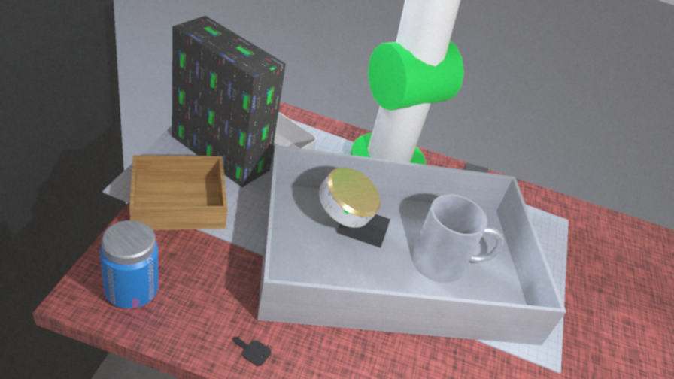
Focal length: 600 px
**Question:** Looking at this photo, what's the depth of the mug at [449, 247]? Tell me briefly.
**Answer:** I'd say 798 mm.

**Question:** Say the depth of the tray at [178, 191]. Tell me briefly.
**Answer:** 882 mm from the camera.

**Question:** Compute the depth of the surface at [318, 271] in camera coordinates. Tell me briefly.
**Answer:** Maybe 818 mm.

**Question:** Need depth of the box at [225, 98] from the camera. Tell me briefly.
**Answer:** Looks like 844 mm.

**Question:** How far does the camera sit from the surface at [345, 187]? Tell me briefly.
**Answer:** It's about 821 mm away.

